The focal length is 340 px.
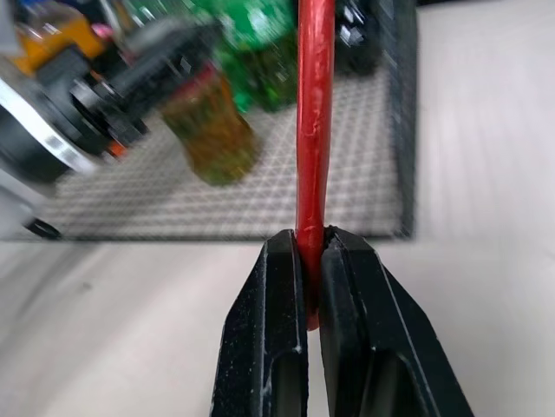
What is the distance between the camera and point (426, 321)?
6.3cm

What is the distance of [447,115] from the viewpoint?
233 millimetres

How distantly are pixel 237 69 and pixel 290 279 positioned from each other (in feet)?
0.83

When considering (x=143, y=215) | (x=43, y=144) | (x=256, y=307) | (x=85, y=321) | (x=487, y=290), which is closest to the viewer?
(x=256, y=307)

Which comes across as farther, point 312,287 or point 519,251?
point 519,251

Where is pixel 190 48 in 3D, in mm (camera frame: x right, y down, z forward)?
(-46, -86, 185)

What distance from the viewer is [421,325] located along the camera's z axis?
0.06 metres

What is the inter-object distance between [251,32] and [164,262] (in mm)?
179

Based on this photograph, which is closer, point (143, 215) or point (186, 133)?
point (186, 133)

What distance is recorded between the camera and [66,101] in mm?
169

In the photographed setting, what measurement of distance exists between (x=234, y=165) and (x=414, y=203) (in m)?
0.12

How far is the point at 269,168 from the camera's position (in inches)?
10.16

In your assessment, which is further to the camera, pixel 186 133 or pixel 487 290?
pixel 186 133

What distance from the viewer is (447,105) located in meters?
0.24

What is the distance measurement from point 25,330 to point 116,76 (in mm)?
176

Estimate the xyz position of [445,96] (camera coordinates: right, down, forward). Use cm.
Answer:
(12.5, -8.1, 24.9)

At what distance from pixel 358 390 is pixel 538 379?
92mm

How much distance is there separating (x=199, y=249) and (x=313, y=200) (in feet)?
0.51

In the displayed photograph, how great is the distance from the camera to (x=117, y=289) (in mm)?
218

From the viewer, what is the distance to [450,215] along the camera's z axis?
17.6 centimetres

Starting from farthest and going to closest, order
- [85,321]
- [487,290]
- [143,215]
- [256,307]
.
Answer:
[143,215] → [85,321] → [487,290] → [256,307]

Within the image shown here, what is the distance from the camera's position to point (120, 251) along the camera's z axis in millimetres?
246

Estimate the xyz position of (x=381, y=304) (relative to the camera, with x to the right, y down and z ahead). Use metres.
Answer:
(0.020, 0.018, 0.064)
